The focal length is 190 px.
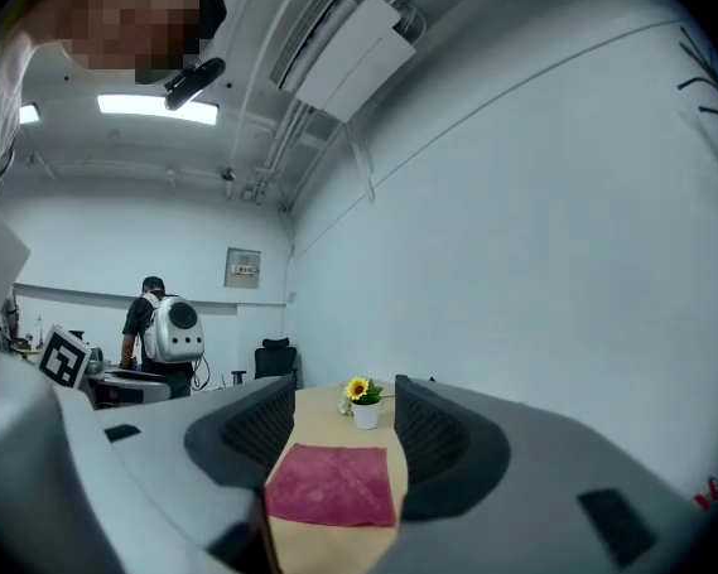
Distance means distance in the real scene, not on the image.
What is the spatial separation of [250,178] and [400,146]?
1.94 m

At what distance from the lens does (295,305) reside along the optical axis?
2390 millimetres

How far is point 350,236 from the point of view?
153.5cm

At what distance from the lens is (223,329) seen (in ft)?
6.47

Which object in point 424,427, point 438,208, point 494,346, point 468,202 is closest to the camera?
point 424,427

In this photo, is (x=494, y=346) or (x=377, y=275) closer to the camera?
(x=494, y=346)

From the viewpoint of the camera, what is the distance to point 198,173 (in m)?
1.61

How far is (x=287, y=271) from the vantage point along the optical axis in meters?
2.58

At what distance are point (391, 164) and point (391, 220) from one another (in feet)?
1.38

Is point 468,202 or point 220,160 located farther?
point 220,160

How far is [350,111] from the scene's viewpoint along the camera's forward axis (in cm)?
123.9

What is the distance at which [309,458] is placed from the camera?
40.2 cm

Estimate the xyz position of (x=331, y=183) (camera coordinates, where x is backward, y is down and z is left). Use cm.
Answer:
(-184.3, -109.2, 28.3)

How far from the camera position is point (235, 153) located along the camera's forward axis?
152.2 centimetres

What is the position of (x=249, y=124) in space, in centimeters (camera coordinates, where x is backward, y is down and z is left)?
(-137.8, -164.2, 107.6)

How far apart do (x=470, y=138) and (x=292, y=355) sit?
2489 mm

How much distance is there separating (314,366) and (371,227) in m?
1.52

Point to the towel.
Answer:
(332, 482)
